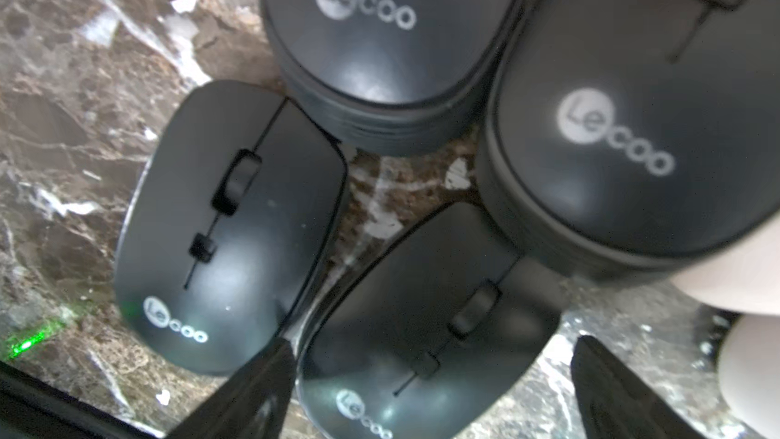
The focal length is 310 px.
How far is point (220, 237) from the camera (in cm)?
8.5
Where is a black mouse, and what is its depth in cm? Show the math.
Pixel: (238, 200)
Edge pixels: (175, 364), (284, 97)
Size in the image = √((284 - 175)² + (364 - 97)²) = 288 px
True size ≈ 8.5 cm
Distance = focal length · true size / size in the image = 310 · 8.5 / 288 = 9.1 cm
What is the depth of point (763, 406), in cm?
9.0
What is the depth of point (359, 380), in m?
0.090
